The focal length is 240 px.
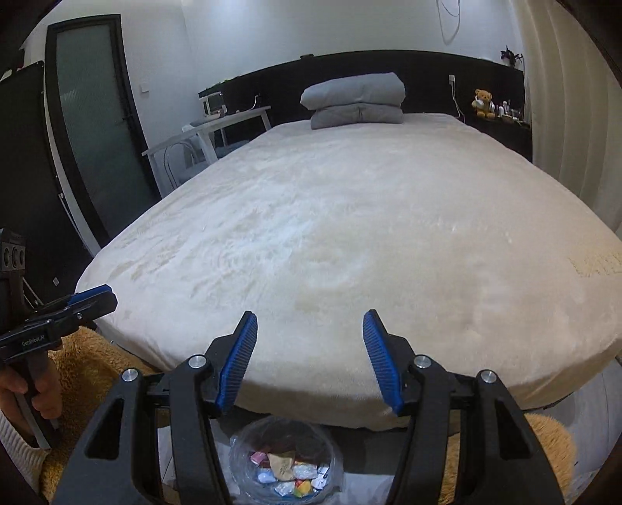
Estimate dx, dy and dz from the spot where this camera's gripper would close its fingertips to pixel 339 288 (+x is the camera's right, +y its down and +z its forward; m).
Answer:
(0.037, 0.001, 0.159)

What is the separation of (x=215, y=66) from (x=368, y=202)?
232.2 centimetres

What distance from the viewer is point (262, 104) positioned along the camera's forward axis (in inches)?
70.20

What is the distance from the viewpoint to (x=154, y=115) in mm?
1336

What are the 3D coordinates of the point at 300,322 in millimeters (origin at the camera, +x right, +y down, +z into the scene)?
(-8, 76, 271)

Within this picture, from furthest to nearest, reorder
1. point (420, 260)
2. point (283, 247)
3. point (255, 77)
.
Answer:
point (255, 77)
point (283, 247)
point (420, 260)

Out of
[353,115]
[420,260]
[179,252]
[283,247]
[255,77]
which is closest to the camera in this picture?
[420,260]

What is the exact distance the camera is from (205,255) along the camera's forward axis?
1.320ft

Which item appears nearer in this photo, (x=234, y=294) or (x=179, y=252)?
(x=234, y=294)

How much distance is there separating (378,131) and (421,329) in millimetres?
1076

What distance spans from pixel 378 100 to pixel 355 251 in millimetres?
1379

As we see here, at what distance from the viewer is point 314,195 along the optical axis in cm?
50.9

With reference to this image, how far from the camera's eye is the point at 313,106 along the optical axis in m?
1.365

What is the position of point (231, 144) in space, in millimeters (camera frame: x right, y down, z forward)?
(-745, -1100, 2045)

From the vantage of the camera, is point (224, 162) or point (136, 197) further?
point (136, 197)

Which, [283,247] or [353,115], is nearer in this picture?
[283,247]

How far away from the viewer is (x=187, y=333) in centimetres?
29.8

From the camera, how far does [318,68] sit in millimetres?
1491

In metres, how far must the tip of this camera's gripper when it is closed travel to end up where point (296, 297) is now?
0.166

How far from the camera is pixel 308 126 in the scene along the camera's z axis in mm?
1542

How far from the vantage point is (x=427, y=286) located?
26.0cm

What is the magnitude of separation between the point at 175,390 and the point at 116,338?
18.98 inches

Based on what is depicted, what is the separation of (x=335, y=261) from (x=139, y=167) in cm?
172.8

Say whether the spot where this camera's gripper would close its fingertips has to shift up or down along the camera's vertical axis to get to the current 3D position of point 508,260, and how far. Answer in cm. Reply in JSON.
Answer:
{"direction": "up", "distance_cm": 3.2}

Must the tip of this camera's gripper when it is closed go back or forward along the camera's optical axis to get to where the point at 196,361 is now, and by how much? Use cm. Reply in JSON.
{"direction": "back", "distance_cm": 5.6}

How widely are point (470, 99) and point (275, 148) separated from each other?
5.551 ft

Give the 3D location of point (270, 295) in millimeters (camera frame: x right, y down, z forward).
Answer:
(-48, 49, 306)
